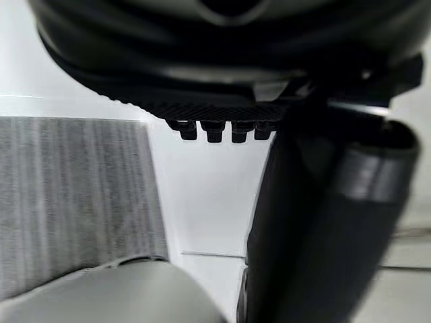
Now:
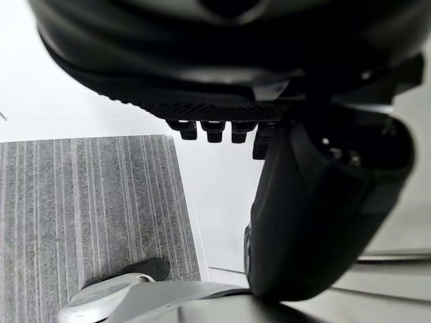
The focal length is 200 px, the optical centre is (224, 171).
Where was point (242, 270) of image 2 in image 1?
[220, 253]
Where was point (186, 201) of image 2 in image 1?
[159, 189]
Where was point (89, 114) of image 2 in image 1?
[59, 93]
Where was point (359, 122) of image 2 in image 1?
on the gripper
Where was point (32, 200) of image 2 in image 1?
out of view
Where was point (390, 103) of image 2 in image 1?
on the gripper
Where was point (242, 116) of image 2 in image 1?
on the gripper
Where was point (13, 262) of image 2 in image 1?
out of view
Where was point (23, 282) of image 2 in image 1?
out of view
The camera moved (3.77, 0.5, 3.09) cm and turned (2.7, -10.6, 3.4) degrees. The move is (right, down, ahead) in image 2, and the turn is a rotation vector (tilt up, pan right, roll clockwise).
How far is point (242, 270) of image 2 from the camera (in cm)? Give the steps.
In image 1: (220, 253)
Lens distortion: small
With the camera's turn undone = (220, 253) rotated by (-2.7, 10.6, -3.4) degrees = (263, 265)
Shift in x = 263 − 242 = 21 px
Pixels from centre = 263 − 224 = 39 px
Depth = (focal length × move right − pixels from centre × move ahead) / shift = (200 × 3.77 − 39 × 3.09) / 21 = (754 − 120.51) / 21 = 633.49 / 21 = 30.2 cm
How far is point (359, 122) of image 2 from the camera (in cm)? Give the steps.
In image 1: it moves with the camera, so can't triangulate
Depth by eye ≈ 4.8 cm
